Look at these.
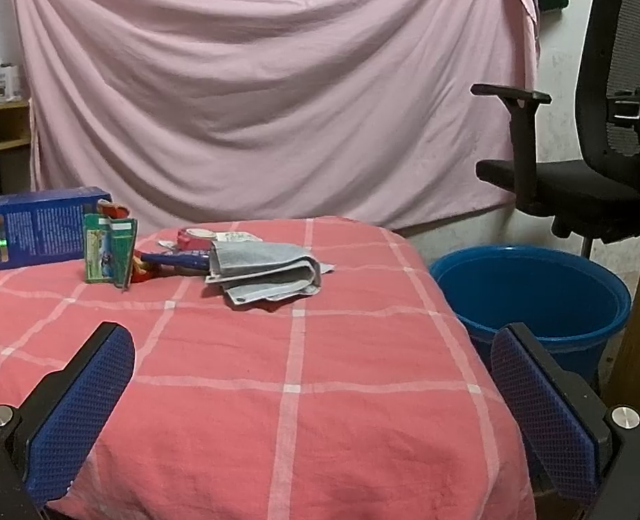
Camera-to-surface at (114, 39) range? 1.103 meters or so.
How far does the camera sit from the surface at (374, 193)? Close to 1.332 meters.
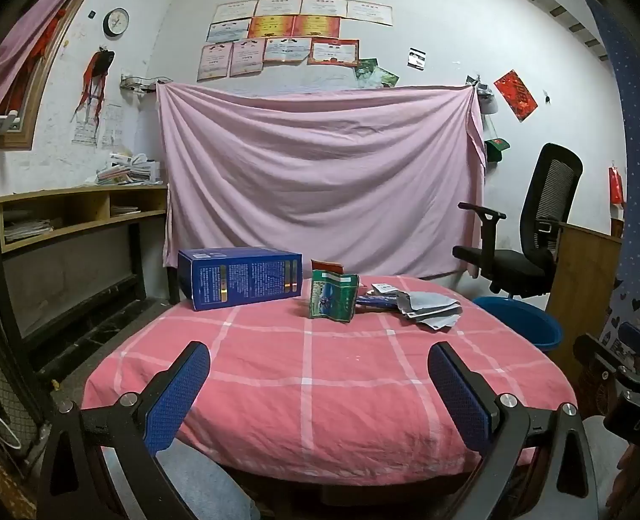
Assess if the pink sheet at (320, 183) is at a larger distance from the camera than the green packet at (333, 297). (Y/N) Y
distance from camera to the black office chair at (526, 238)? The black office chair at (526, 238) sits about 0.695 meters away.
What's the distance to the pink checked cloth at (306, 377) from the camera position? Maybe 0.221 meters.
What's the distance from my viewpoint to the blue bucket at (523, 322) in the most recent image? Around 0.525 meters.
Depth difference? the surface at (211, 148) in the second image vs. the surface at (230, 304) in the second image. The surface at (211, 148) in the second image sits 0.798 meters further back.
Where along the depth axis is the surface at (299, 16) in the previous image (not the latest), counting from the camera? Roughly 1.112 meters from the viewpoint.
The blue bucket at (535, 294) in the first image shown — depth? 0.570 meters.
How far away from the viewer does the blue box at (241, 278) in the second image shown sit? About 0.367 meters.
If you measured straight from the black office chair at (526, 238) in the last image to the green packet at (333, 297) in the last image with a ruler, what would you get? 0.799 meters or so.
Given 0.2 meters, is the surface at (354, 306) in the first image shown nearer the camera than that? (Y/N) N
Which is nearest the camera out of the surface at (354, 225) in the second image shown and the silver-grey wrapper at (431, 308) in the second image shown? The silver-grey wrapper at (431, 308) in the second image shown is closest.
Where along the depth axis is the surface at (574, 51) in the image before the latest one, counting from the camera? The depth is 1.157 meters.
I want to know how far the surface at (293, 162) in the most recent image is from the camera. 1.200 meters, roughly.
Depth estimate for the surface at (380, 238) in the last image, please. Around 1.310 meters.
